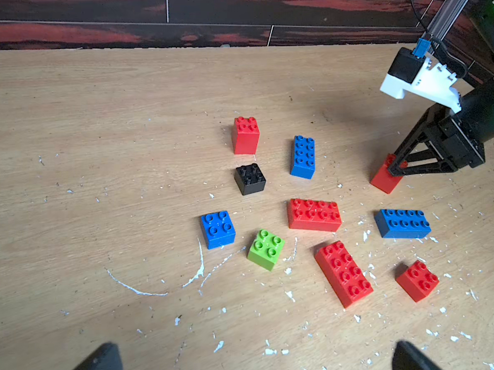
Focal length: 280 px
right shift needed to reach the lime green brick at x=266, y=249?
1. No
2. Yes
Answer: 2
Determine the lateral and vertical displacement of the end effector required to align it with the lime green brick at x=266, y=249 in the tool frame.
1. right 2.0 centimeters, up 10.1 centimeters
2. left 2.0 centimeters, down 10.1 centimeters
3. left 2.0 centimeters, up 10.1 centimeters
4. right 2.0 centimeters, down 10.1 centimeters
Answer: 4
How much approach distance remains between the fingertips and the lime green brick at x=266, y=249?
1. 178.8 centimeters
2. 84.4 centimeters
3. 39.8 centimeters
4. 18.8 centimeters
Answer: 4
